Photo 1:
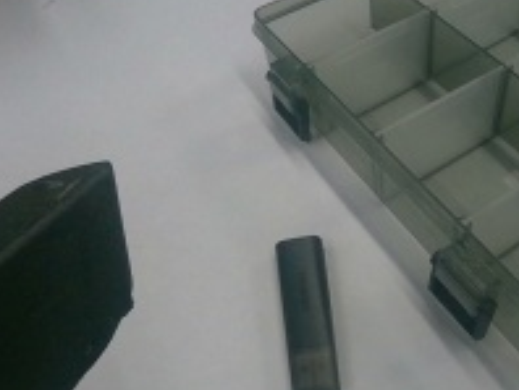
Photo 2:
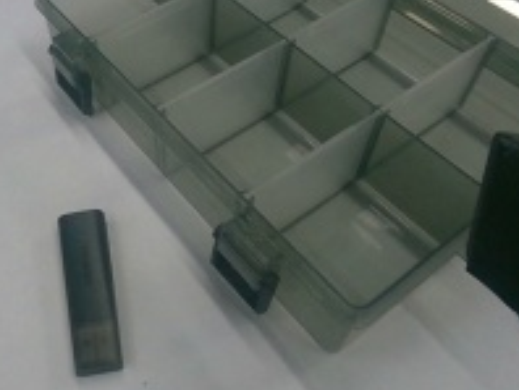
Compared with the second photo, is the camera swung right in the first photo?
No
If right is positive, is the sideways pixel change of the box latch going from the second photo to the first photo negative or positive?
Positive
